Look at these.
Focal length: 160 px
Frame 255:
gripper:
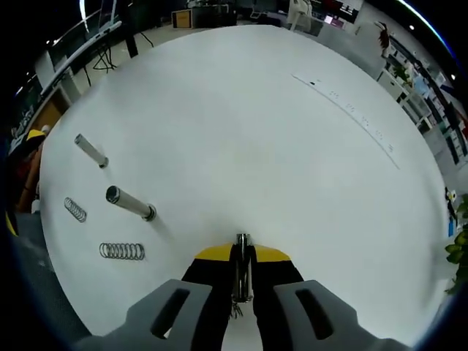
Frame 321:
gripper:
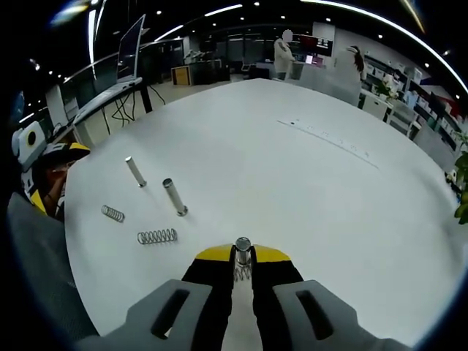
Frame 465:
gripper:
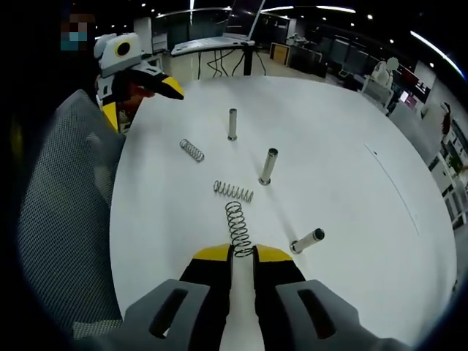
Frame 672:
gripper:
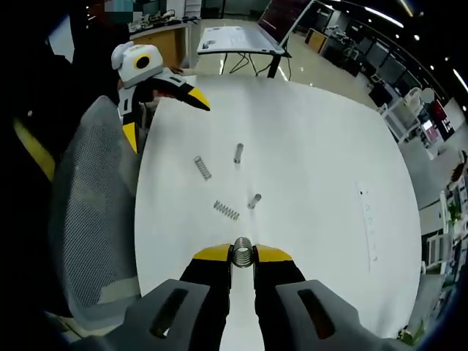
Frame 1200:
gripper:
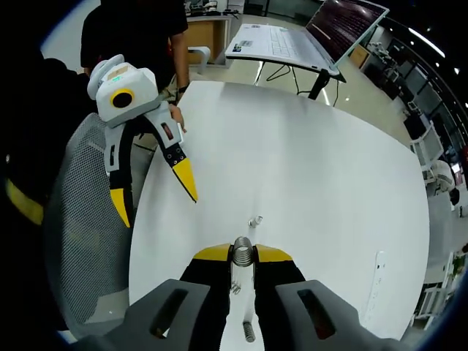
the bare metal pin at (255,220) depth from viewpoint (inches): 8.4
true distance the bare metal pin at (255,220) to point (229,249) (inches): 4.4
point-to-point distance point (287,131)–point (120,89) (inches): 13.4
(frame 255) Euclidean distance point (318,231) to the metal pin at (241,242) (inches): 3.1
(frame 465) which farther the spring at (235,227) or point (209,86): point (209,86)
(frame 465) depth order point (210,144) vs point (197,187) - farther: point (210,144)
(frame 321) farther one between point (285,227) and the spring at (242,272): point (285,227)
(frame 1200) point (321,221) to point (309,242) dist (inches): 2.0
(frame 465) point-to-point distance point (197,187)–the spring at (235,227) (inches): 3.1
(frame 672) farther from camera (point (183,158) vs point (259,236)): point (183,158)
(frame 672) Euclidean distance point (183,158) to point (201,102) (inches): 5.7
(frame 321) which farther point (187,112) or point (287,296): point (187,112)
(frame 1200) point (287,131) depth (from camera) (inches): 13.6
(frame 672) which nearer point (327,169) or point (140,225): point (140,225)
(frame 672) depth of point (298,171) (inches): 13.9
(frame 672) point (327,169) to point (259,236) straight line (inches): 10.0
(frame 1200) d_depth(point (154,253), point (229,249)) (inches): 4.8
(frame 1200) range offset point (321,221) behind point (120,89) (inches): 6.9
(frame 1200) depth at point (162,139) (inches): 6.4
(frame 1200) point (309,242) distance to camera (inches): 10.1
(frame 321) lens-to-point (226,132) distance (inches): 13.6
